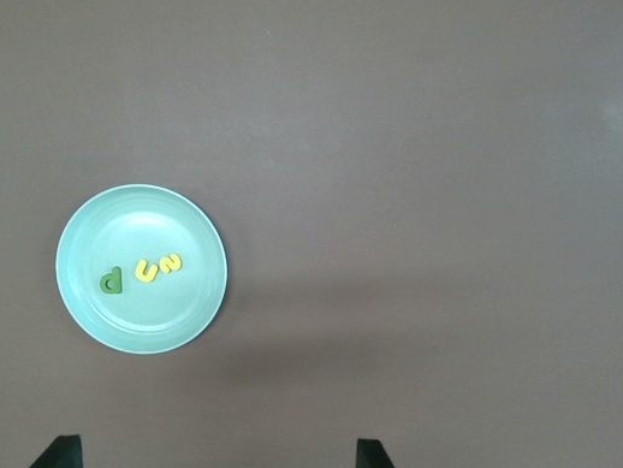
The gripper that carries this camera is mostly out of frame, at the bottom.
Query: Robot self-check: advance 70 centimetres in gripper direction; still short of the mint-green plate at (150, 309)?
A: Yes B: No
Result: B
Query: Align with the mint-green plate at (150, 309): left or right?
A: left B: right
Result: A
